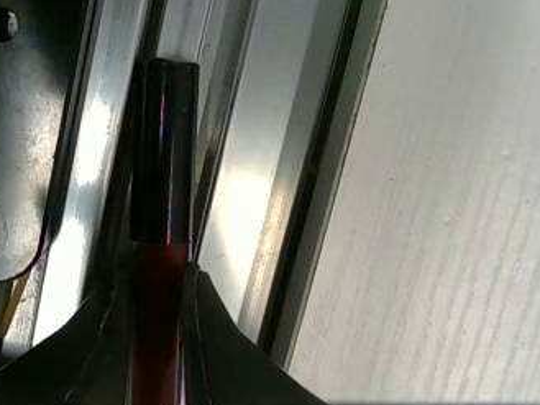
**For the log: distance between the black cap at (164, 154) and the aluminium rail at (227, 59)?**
1.0 inches

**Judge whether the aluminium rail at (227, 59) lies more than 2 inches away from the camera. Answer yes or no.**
yes

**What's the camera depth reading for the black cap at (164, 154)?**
5.1 inches

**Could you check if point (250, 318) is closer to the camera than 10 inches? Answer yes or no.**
yes

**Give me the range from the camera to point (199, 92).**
5.4 inches

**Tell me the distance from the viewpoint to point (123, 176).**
5.4 inches

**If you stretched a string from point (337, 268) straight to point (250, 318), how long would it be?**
0.9 inches

